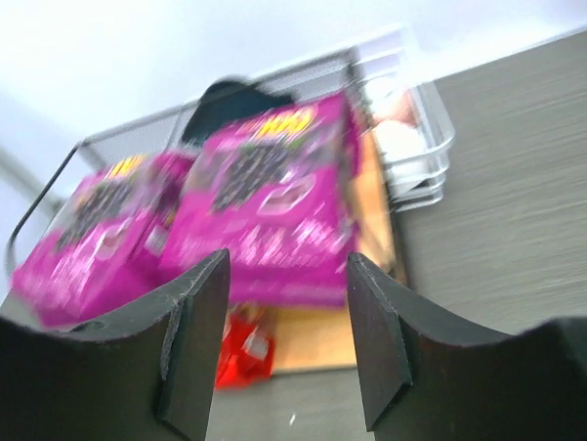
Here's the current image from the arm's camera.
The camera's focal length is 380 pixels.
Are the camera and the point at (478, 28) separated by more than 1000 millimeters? Nope.
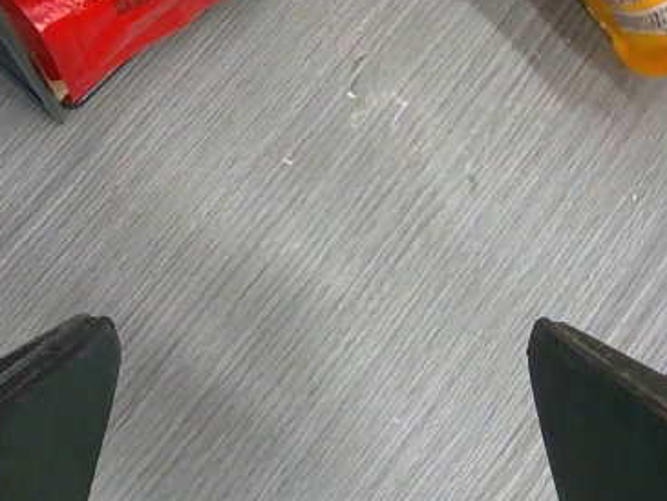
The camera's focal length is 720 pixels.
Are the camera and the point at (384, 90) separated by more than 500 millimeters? Nope.
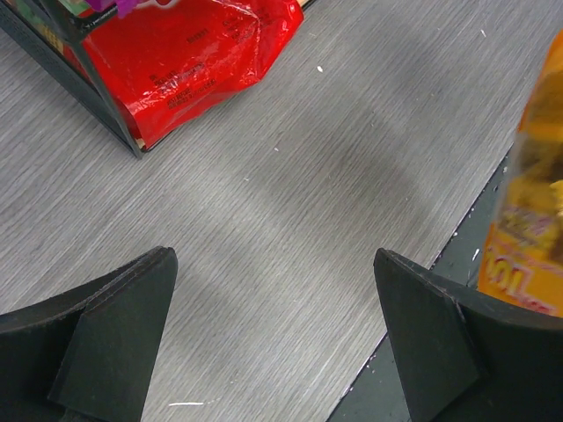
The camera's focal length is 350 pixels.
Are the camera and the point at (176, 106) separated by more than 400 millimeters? Nope.
